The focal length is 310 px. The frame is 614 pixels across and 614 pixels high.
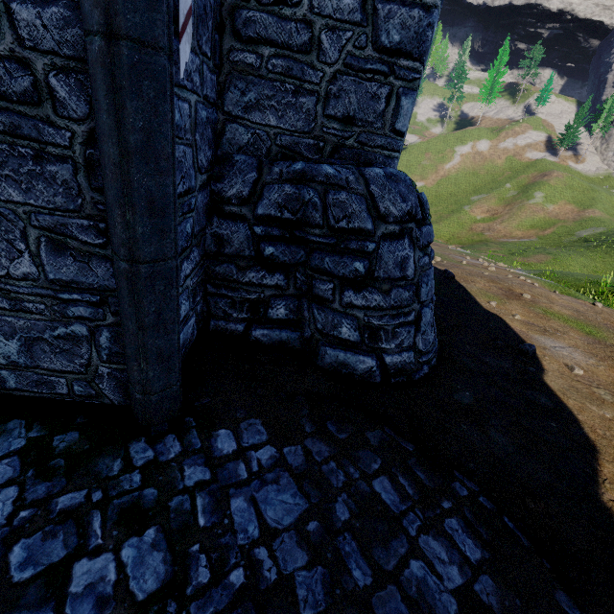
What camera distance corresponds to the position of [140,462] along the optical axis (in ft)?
9.45

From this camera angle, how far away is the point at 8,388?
316 centimetres

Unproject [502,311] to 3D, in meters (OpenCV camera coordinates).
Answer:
(4.95, 0.11, 7.79)

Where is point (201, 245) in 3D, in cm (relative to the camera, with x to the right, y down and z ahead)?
(-146, -86, 425)

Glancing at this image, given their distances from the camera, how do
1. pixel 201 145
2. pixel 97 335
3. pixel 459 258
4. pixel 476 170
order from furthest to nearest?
pixel 476 170
pixel 459 258
pixel 201 145
pixel 97 335

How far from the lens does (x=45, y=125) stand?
6.91 feet

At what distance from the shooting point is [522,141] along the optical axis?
65312mm

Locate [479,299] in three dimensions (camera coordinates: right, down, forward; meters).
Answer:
(4.61, -0.19, 8.22)

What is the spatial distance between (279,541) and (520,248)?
48.1m

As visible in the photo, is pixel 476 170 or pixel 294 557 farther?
pixel 476 170

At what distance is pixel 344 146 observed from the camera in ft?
14.3

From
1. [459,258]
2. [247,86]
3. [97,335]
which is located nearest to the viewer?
[97,335]

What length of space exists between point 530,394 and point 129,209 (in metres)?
5.79

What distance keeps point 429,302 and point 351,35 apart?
12.0 ft

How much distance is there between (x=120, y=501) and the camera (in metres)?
2.57

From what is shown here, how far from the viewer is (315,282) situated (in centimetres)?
433

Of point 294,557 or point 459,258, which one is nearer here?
point 294,557

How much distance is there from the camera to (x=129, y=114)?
1.89m

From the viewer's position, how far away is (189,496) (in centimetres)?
269

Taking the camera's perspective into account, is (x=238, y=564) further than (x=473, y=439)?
No

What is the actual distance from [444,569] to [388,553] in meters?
0.47

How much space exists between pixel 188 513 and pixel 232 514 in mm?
364

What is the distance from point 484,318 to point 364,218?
4870mm
